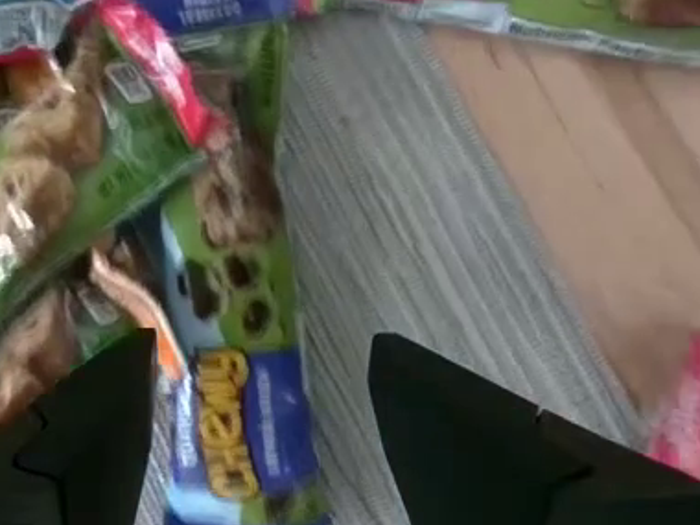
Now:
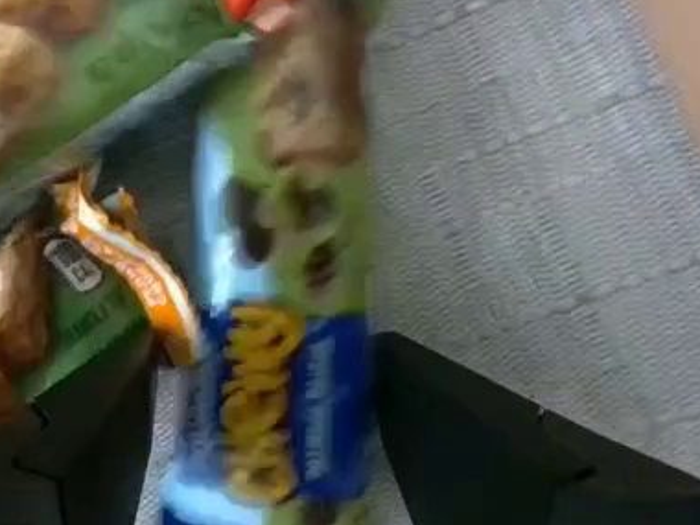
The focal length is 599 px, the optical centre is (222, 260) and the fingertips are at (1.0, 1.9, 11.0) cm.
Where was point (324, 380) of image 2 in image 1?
[270, 401]
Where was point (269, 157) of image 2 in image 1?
[211, 241]
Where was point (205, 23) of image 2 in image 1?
[173, 149]
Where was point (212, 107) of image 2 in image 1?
[169, 208]
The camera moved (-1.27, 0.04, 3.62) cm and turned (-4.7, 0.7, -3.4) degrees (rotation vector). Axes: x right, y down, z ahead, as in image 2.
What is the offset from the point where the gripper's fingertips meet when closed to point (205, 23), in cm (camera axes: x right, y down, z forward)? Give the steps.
Match in image 1: (173, 149)
Lens distortion: small
Corrected for the turn = (173, 149) rotated by (4.7, -0.7, 3.4) degrees = (173, 94)
Parallax in y = 94 - 23 = 71 px
Pixels from centre = 94 - 260 = -166 px
Depth = (focal length * move down - pixels from centre * move ahead) / parallax = (599 * 0.04 - (-166) * 3.62) / 71 = (23.96 - (-600.92)) / 71 = 624.88 / 71 = 8.8 cm
Right of the camera = (x - centre x) * depth / focal length = (205 - 222) * 8.8 / 599 = -0.2 cm
Down from the camera = (y - centre y) * depth / focal length = (23 - 260) * 8.8 / 599 = -3.5 cm
From the fingertips = (right, down, depth) - fingertips = (-0.2, -3.5, 8.8) - (1.0, 1.9, 11.0) = (-1.2, -5.4, -2.2) cm
Would closing now pinch that exact spot? no
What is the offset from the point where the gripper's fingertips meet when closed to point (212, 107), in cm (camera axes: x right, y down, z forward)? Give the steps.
Match in image 1: (169, 208)
Lens distortion: small
Corrected for the turn = (169, 208) rotated by (4.7, -0.7, 3.4) degrees = (166, 155)
Parallax in y = 155 - 107 = 48 px
Pixels from centre = 155 - 260 = -105 px
Depth = (focal length * move down - pixels from centre * move ahead) / parallax = (599 * 0.04 - (-105) * 3.62) / 48 = (23.96 - (-380.1)) / 48 = 404.06 / 48 = 8.4 cm
Right of the camera = (x - centre x) * depth / focal length = (212 - 222) * 8.4 / 599 = -0.1 cm
Down from the camera = (y - centre y) * depth / focal length = (107 - 260) * 8.4 / 599 = -2.1 cm
From the fingertips = (right, down, depth) - fingertips = (-0.1, -2.1, 8.4) - (1.0, 1.9, 11.0) = (-1.1, -4.0, -2.6) cm
Would closing now pinch that exact spot? no
